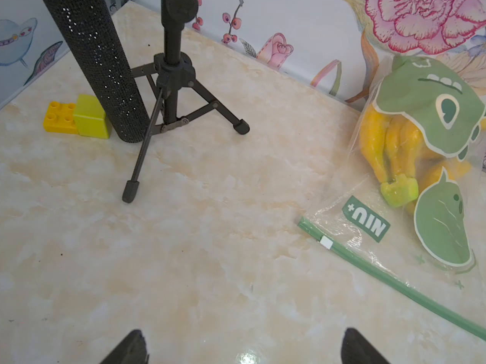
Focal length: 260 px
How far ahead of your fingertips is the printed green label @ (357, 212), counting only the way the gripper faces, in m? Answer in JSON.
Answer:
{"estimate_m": 0.198}
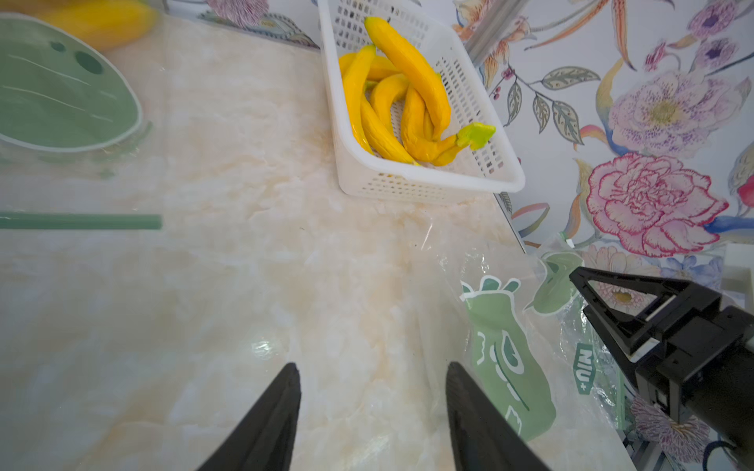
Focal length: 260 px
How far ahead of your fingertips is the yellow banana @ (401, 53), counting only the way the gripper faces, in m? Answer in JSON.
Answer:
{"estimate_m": 0.387}
